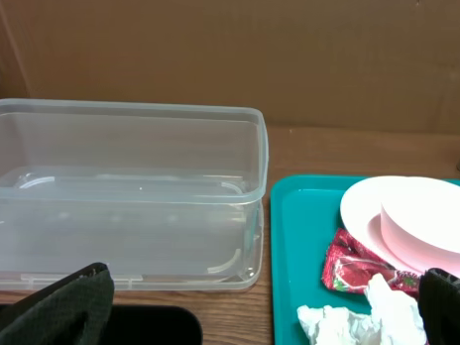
Operator: Is there more horizontal room between the red shiny wrapper at [351, 266] and the right edge of the photo than between it and the left edge?
Robot: no
Operator: If you were moving the white napkin at [336, 326] instead, would you move it right or left, as the camera sees it, to put it dead centre?
Robot: left
